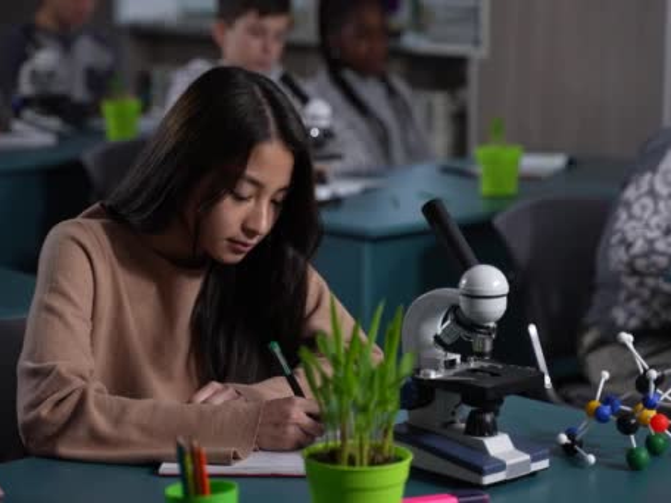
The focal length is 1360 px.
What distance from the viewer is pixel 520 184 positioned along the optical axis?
12.5 feet

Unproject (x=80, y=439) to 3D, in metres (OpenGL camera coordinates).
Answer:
(-0.31, -0.23, -1.62)

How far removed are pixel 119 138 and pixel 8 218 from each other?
546 mm

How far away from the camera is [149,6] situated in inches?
288

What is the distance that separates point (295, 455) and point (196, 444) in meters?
0.39

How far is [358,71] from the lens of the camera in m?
4.62

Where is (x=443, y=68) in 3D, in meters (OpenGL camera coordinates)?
(0.47, 0.80, -5.97)

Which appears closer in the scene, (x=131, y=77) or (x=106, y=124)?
(x=106, y=124)

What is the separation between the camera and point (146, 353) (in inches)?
73.9

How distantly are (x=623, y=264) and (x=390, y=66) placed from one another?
333 centimetres

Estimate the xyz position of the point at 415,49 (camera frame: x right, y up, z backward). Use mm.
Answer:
(336, 849, -5704)

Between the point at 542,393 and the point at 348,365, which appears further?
the point at 542,393

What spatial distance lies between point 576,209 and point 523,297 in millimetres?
229

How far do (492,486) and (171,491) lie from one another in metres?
0.42

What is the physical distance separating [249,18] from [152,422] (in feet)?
8.52

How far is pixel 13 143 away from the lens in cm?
456

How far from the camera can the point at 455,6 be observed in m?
5.41

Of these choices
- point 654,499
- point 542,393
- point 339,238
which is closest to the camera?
point 654,499

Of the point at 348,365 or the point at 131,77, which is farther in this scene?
the point at 131,77

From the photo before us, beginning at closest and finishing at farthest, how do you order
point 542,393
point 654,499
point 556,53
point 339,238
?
point 654,499, point 542,393, point 339,238, point 556,53

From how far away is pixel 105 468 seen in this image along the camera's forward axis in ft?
5.21

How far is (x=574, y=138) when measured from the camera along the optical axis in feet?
16.3

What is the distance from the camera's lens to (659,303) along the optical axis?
2.81m
